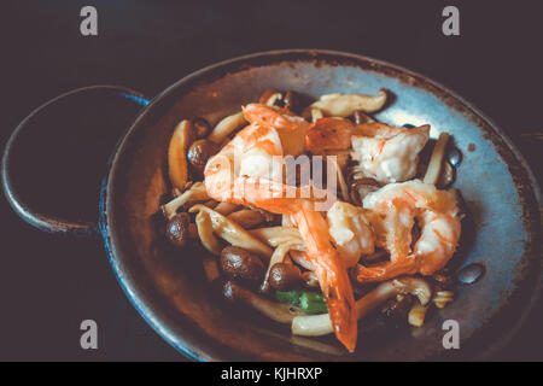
What depth does the camera see the shimeji mushroom seen at (365, 304) at? Give it in mm.
Maybe 228 mm.
the depth at the spot at pixel (406, 77)? Give it in mm.
Estimated at 281 mm.
I'd like the distance from the camera to the spot at pixel (214, 292). Give it in mm.
Roughly 233 mm from the viewpoint.
Range to the spot at pixel (177, 164)? Give it in mm.
258 mm, roughly.
